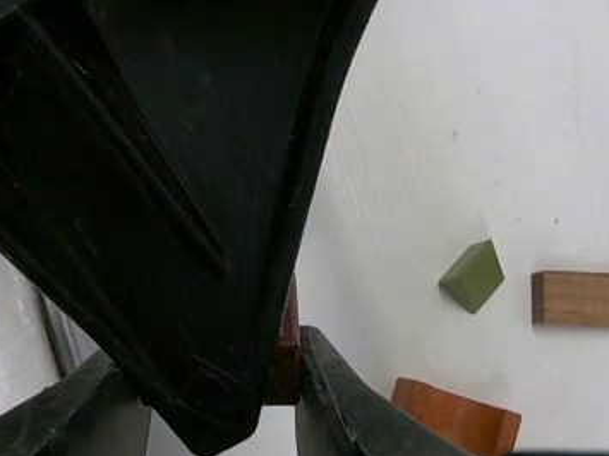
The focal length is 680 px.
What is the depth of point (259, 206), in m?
0.10
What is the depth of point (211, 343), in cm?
11.0
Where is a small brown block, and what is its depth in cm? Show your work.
Pixel: (597, 300)
Edges: (588, 324), (590, 273)
Apparent size = √((590 − 588)² + (324 − 273)²) = 51 px
Real size ≈ 2.9 cm
Depth = focal length × real size / apparent size = 680 × 2.9 / 51 = 38.7 cm
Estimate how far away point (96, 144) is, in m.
0.10
